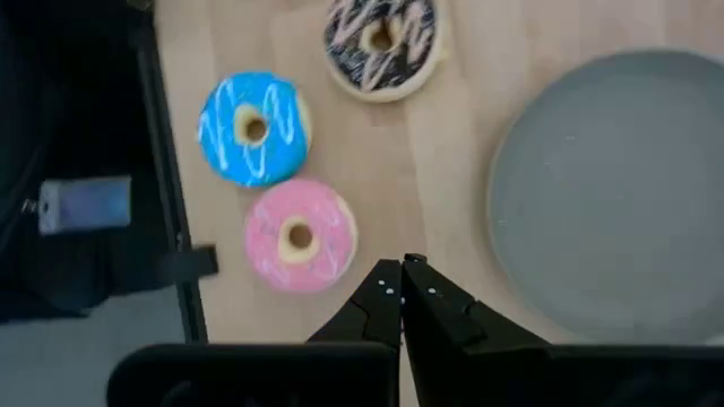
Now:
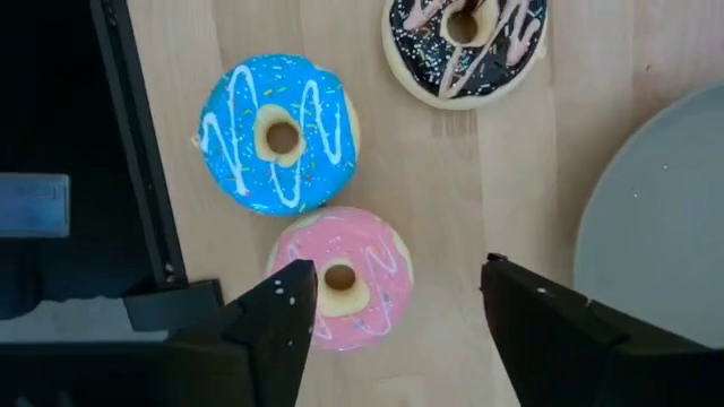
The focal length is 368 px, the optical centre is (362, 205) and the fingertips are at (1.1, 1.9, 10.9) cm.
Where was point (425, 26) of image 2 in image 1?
[348, 42]
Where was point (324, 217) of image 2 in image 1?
[283, 185]
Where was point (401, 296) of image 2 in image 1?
[343, 244]
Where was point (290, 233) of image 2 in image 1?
[260, 200]
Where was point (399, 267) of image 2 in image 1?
[340, 221]
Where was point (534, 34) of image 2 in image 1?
[428, 38]
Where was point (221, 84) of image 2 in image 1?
[212, 93]
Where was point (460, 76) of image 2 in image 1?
[376, 73]
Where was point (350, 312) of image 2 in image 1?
[304, 260]
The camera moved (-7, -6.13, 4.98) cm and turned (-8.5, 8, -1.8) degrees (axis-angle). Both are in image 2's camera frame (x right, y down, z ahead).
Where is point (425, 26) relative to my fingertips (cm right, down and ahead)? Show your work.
In image 1: (348, 42)
Lens distortion: small
Without the rotation = (348, 42) rotated by (8.5, -8, 1.8) degrees = (299, -33)
Disparity in x = 299 - 425 = -126 px
Pixels from centre = 299 - 362 = -63 px
Depth = (focal length · move right - pixels from centre · move ahead) / disparity = (368 · (-7) - (-63) · 4.98) / (-126) = (-2576 - (-313.74)) / (-126) = -2262.26 / (-126) = 18.0 cm
Right of the camera = (x - centre x) · depth / focal length = (425 - 362) · 18.0 / 368 = 3.1 cm
Down from the camera = (y - centre y) · depth / focal length = (26 - 205) · 18.0 / 368 = -8.8 cm
From the fingertips = (right, down, depth) - fingertips = (3.1, -8.8, 18.0) - (1.1, 1.9, 10.9) = (2.0, -10.7, 7.1) cm
Would closing now pinch that exact spot? no
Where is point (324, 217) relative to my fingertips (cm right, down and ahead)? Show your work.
In image 1: (283, 185)
Lens distortion: small
Without the rotation = (283, 185) rotated by (8.5, -8, 1.8) degrees = (227, 124)
Disparity in x = 227 - 324 = -97 px
Pixels from centre = 227 - 362 = -135 px
Depth = (focal length · move right - pixels from centre · move ahead) / disparity = (368 · (-7) - (-135) · 4.98) / (-97) = (-2576 - (-672.3)) / (-97) = -1903.7 / (-97) = 19.6 cm
Right of the camera = (x - centre x) · depth / focal length = (324 - 362) · 19.6 / 368 = -2.0 cm
Down from the camera = (y - centre y) · depth / focal length = (217 - 205) · 19.6 / 368 = 0.6 cm
From the fingertips = (right, down, depth) - fingertips = (-2.0, 0.6, 19.6) - (1.1, 1.9, 10.9) = (-3.1, -1.3, 8.7) cm
Would closing now pinch that exact spot? no
